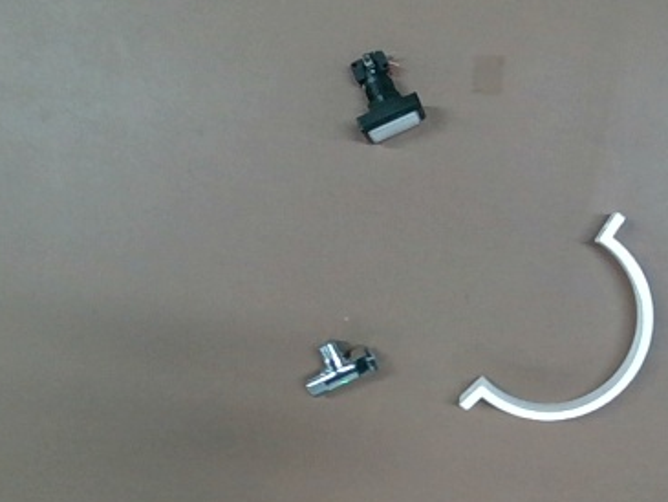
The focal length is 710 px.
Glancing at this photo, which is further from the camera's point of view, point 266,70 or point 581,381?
point 266,70

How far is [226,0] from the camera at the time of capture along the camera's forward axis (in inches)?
23.49

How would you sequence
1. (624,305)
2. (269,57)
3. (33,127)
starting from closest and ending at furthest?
(624,305) → (269,57) → (33,127)

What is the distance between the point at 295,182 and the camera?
0.589 metres

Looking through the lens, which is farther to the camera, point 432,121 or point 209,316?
point 209,316

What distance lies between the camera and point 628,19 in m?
0.537

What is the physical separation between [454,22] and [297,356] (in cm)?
29.3

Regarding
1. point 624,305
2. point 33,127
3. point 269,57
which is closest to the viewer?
point 624,305

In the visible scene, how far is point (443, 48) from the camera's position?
1.851ft

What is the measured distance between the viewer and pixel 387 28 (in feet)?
1.878

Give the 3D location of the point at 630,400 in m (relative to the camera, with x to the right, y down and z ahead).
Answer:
(0.240, 0.120, 0.541)

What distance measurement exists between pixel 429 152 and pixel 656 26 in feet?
0.647

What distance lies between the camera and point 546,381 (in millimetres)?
553

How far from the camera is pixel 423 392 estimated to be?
0.573 m

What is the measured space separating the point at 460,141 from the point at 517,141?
4.4cm

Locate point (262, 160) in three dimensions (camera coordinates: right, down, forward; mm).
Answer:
(-55, -71, 594)

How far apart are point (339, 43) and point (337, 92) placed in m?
0.038

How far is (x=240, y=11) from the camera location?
1.950 feet

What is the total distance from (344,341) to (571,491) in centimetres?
22.6

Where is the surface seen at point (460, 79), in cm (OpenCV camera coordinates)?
(10.0, -13.3, 56.2)

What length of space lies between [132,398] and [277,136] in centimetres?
25.2

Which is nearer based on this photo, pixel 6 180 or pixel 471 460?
pixel 471 460

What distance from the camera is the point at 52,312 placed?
2.071ft
